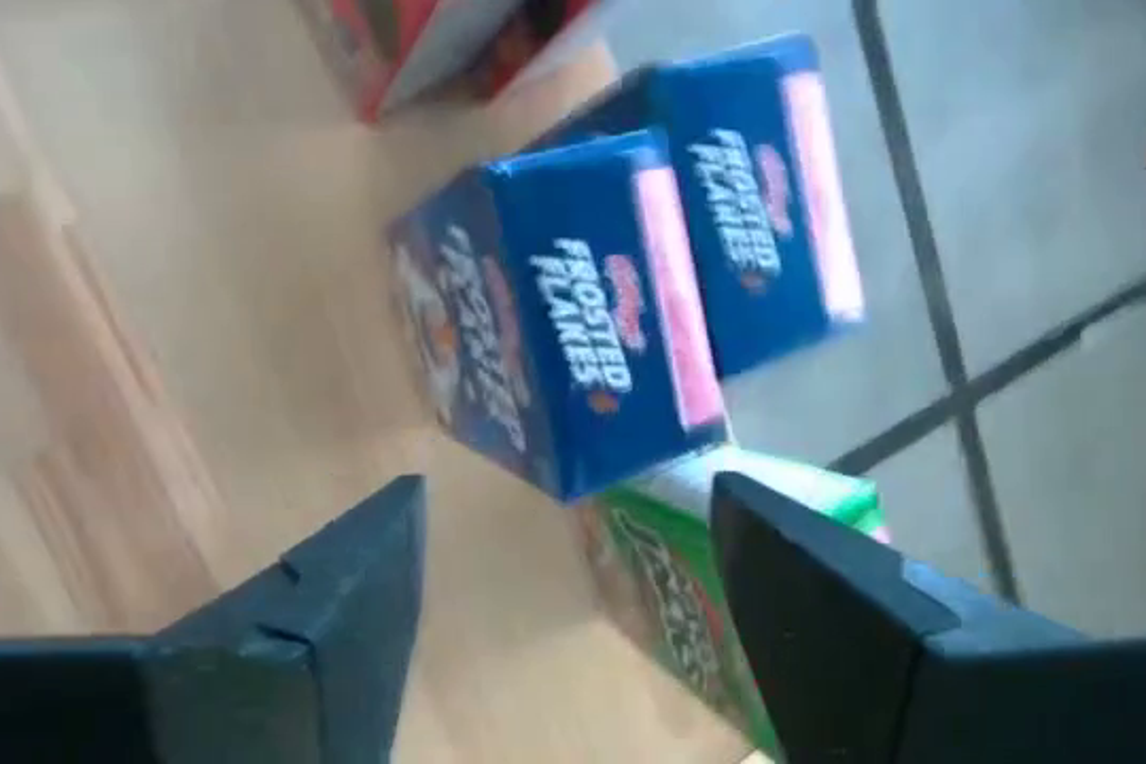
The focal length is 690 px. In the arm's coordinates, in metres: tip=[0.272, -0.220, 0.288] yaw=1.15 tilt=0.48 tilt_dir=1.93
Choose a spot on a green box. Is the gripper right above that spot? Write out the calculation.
Green box: at (646, 521)
Going straight down, the gripper lands at: (401, 421)
Error right in the picture ≈ 0.058 m
Error up in the picture ≈ -0.024 m
Picture right, in the arm's axes = (cos(yaw), sin(yaw)) = (cos(1.15), sin(1.15)) = (0.408, 0.913)
Picture up, in the arm's axes = (-sin(yaw), cos(yaw)) = (-0.913, 0.408)
Move = error right · picture right + error up · picture up = 0.058 · (0.408, 0.913) + (-0.024) · (-0.913, 0.408) = (0.046, 0.043) m
Goal = tip + move = (0.272, -0.220) + (0.046, 0.043) = (0.318, -0.177) m
Distance to move = √(0.046² + 0.043²) = 0.063 m
Lined up (within 0.02 m)? 0.063 ≥ 0.02, so no
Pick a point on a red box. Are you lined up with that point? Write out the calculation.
Red box: at (378, 54)
Going straight down, the gripper lands at: (401, 421)
Error right in the picture ≈ -0.013 m
Error up in the picture ≈ 0.119 m
Picture right, in the arm's axes = (cos(yaw), sin(yaw)) = (cos(1.15), sin(1.15)) = (0.408, 0.913)
Picture up, in the arm's axes = (-sin(yaw), cos(yaw)) = (-0.913, 0.408)
Move = error right · picture right + error up · picture up = -0.013 · (0.408, 0.913) + 0.119 · (-0.913, 0.408) = (-0.114, 0.037) m
Goal = tip + move = (0.272, -0.220) + (-0.114, 0.037) = (0.158, -0.183) m
Distance to move = √((-0.114)² + 0.037²) = 0.120 m
Lined up (within 0.02 m)? 0.120 ≥ 0.02, so no
